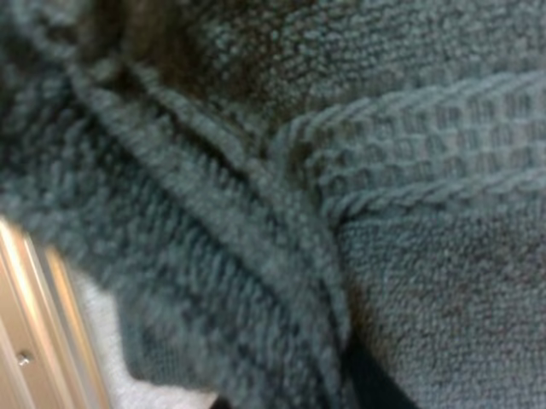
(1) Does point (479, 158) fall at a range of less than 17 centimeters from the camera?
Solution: Yes.
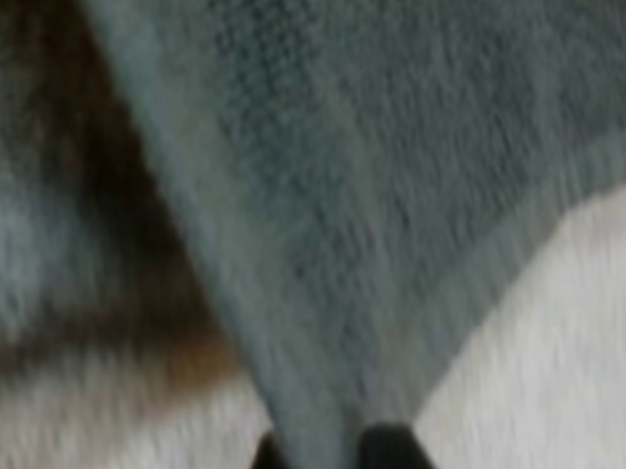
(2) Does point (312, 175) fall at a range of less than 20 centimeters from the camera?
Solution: Yes.
